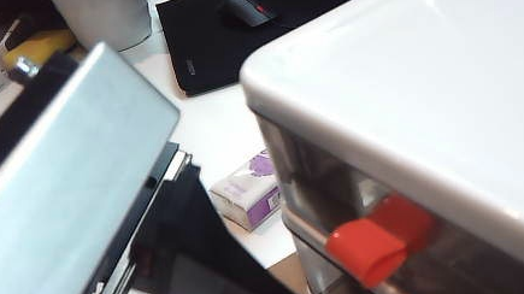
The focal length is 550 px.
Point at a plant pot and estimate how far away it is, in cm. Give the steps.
Location: (101, 4)
Endpoints: (64, 17), (146, 1)
Apparent span = √((146 − 64)² + (17 − 1)²) = 84 px
Real span ≈ 12.9 cm
Depth = focal length × real span / apparent span = 550 × 12.9 / 84 = 84.5 cm
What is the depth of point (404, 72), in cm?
14.5
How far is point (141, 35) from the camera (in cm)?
91.9
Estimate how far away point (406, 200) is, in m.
0.135
